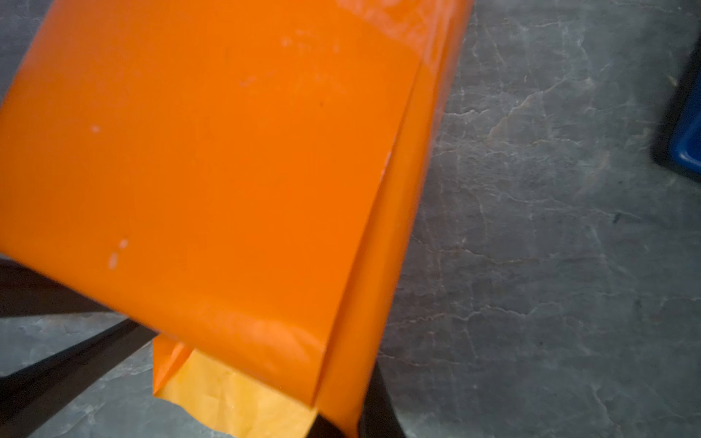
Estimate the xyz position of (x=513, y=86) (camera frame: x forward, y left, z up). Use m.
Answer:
(0.136, -0.087, 0.064)

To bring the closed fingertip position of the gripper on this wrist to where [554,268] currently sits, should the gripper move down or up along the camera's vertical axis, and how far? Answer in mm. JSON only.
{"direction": "up", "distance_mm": 24}

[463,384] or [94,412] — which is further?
[94,412]

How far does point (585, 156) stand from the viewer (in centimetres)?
12.5

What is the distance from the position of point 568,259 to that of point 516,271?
0.024m

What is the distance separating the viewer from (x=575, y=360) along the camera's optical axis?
110mm

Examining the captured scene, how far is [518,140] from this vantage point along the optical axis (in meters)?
0.130

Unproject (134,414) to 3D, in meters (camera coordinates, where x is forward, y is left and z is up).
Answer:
(0.131, 0.118, -0.102)

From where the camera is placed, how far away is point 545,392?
109 mm

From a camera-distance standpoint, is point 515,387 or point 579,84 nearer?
point 515,387

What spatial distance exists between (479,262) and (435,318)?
0.112 feet

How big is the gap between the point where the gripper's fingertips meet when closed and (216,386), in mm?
82

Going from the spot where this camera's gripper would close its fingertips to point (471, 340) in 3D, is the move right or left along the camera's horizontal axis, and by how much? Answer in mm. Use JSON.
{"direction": "right", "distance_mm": 56}

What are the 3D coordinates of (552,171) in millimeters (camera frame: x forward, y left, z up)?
(125, -101, 19)

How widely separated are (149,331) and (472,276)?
157 mm

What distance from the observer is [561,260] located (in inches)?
4.64

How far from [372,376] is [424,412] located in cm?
6.6

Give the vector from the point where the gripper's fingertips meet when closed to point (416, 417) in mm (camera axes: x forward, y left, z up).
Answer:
(19, -30, -39)

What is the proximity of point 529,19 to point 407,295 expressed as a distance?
0.162m

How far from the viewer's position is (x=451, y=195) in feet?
0.425

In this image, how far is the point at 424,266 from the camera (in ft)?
0.411

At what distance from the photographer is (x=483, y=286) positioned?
12.0cm

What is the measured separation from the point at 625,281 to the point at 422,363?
0.100 metres

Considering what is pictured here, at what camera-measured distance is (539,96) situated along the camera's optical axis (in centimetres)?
13.3
